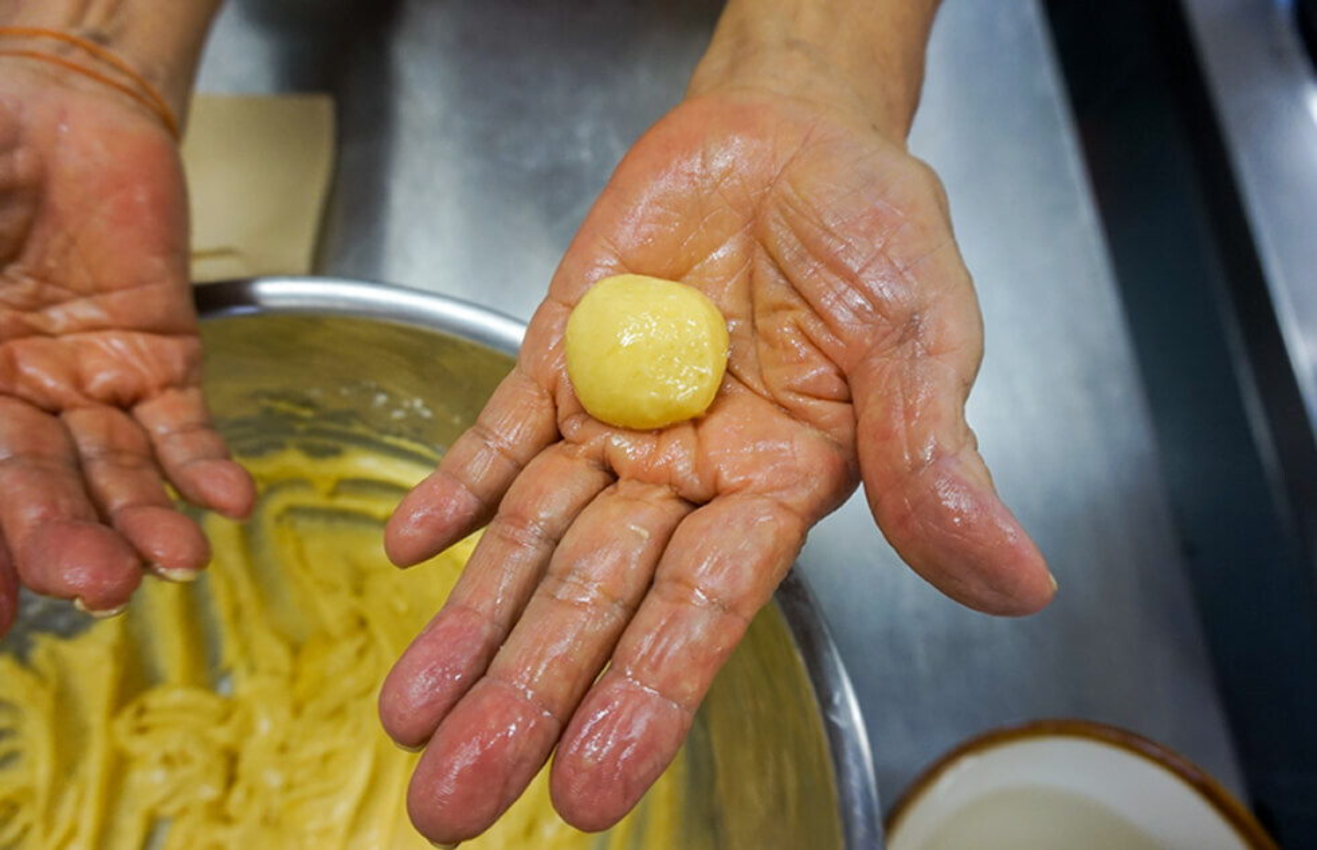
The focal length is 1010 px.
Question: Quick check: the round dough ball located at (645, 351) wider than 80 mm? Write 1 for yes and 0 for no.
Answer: 0

